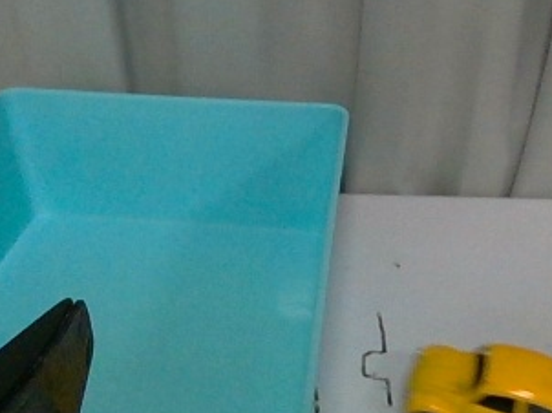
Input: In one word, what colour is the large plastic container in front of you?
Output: Turquoise
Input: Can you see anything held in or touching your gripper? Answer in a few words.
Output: Nothing that can be seen
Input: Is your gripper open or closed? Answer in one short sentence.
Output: I can't tell, because only a dark tip at the lower left is in view.
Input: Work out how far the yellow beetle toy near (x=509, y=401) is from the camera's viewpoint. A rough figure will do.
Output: Looks like 37 cm.
